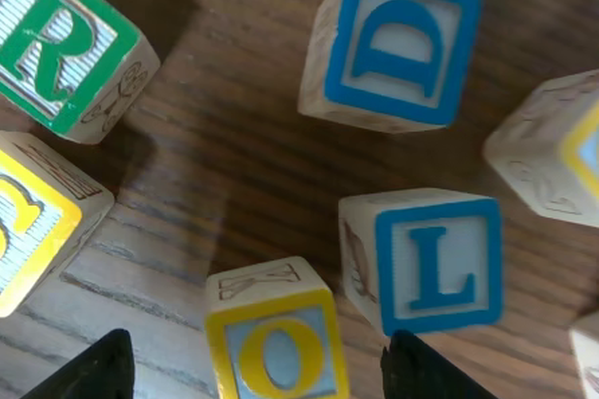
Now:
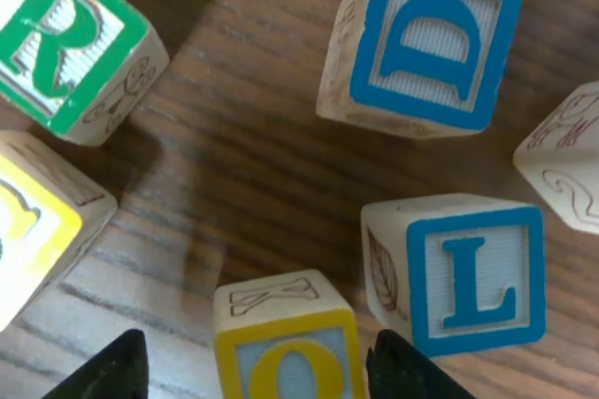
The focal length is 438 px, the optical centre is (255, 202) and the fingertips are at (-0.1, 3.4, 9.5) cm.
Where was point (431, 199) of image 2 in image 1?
[401, 192]
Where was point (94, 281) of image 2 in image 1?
[94, 271]
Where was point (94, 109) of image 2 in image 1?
[91, 110]
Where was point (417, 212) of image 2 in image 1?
[386, 204]
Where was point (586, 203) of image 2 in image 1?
[547, 191]
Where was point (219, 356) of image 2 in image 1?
[210, 336]
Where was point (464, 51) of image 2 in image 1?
[427, 53]
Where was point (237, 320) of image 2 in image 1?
[225, 303]
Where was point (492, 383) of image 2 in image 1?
[468, 361]
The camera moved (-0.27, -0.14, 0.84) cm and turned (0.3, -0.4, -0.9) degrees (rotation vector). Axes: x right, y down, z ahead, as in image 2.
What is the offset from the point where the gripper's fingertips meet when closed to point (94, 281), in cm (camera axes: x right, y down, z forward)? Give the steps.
In image 1: (94, 271)
Lens distortion: small
Without the rotation = (94, 271) rotated by (-0.3, 0.4, 0.9) degrees = (96, 271)
Parallax in y = 271 − 281 = -10 px
Pixels from centre = 271 − 202 = 69 px
Depth = (focal length × move down − pixels from centre × move ahead) / parallax = (438 × (-0.14) − 69 × 0.84) / (-10) = (-61.32 − 57.96) / (-10) = -119.28 / (-10) = 11.9 cm
Right of the camera = (x − centre x) × depth / focal length = (94 − 255) × 11.9 / 438 = -4.4 cm
Down from the camera = (y − centre y) × depth / focal length = (281 − 202) × 11.9 / 438 = 2.1 cm
From the fingertips = (right, down, depth) − fingertips = (-4.4, 2.1, 11.9) − (-0.1, 3.4, 9.5) = (-4.3, -1.3, 2.4) cm
Between the fingers? no
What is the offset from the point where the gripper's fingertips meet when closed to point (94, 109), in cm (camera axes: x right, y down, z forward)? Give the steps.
In image 1: (91, 110)
Lens distortion: small
Without the rotation = (91, 110) rotated by (-0.3, 0.4, 0.9) degrees = (96, 110)
Parallax in x = 96 − 94 = 2 px, too small to triangulate
Estimated depth ≈ 8.5 cm
Right of the camera = (x − centre x) × depth / focal length = (94 − 255) × 8.5 / 438 = -3.1 cm
Down from the camera = (y − centre y) × depth / focal length = (109 − 202) × 8.5 / 438 = -1.8 cm
From the fingertips = (right, down, depth) − fingertips = (-3.1, -1.8, 8.5) − (-0.1, 3.4, 9.5) = (-3.0, -5.2, -1.0) cm
Between the fingers? no
